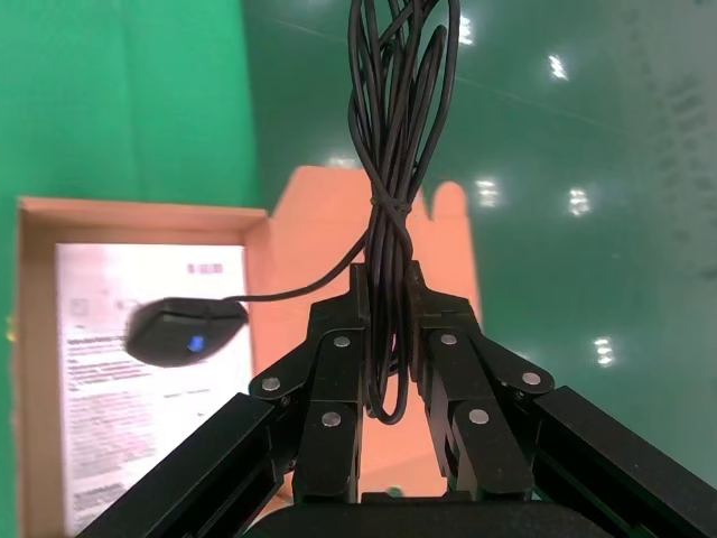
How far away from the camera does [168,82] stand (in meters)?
0.424

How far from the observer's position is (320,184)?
0.426 m

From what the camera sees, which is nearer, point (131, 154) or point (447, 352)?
point (447, 352)

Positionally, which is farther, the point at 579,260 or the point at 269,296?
the point at 579,260

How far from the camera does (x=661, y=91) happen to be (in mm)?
928

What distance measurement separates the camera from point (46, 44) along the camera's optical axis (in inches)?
14.62

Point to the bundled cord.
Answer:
(398, 101)

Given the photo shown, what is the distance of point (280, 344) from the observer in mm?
391

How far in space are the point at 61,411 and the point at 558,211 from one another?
2.038 feet

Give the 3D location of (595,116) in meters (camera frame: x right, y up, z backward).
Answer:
(0.378, 0.244, -0.781)

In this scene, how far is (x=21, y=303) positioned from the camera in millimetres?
331

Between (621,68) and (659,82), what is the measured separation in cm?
13.5

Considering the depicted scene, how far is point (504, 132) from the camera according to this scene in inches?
25.49

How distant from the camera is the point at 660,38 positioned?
96.4 centimetres

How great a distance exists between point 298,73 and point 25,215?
0.296 metres

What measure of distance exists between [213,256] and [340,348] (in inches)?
13.08

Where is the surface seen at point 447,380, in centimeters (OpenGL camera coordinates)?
(1.8, -2.3, -9.9)

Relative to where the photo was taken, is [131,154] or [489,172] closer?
[131,154]
